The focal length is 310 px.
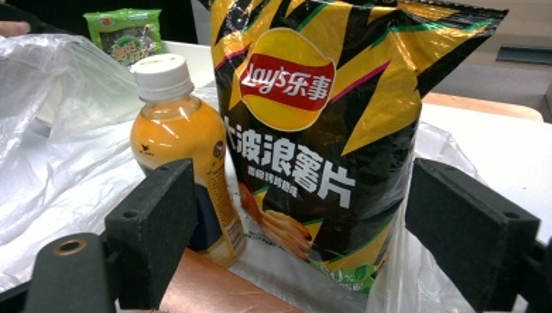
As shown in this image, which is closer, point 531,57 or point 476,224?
point 476,224

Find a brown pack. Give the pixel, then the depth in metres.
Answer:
(216, 298), 0.167 metres

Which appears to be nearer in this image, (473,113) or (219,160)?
(219,160)

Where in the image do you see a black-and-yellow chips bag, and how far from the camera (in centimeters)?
[315, 114], 16.2 centimeters

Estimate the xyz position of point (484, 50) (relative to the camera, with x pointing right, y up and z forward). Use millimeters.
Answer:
(849, 433, 1240)

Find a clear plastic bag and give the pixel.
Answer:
(33,129)

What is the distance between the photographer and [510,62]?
48.14 inches

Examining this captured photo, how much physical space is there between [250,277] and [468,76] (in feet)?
6.959

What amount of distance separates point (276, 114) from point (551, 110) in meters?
1.917

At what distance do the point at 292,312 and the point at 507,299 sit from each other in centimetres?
10.9

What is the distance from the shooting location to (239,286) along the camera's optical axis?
171mm

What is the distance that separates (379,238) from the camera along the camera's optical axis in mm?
176

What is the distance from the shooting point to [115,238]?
6.6 cm

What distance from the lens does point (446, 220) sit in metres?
0.082

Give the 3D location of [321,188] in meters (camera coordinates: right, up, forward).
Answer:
(0.024, -0.017, 0.163)

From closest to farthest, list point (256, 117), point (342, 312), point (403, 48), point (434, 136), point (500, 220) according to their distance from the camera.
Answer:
point (500, 220) → point (403, 48) → point (256, 117) → point (342, 312) → point (434, 136)

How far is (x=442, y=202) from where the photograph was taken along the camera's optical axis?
3.27 inches

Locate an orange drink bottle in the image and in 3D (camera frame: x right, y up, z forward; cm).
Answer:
[181, 141], at (-5.5, 0.9, 17.8)

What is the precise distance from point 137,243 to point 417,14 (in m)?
0.119

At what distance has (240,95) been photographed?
0.184m

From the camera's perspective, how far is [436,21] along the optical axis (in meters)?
0.110
